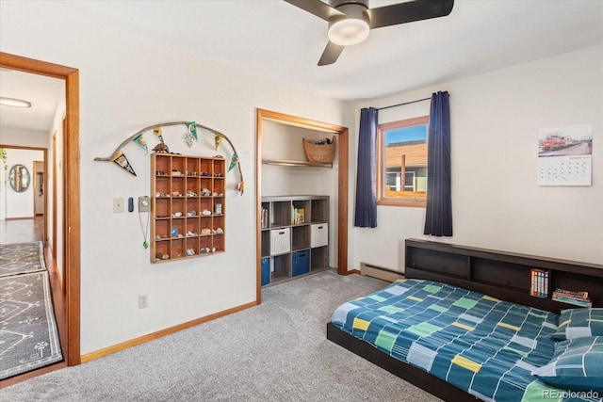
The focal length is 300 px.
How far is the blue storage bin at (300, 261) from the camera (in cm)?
436.3
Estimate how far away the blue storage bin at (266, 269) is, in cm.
393.1
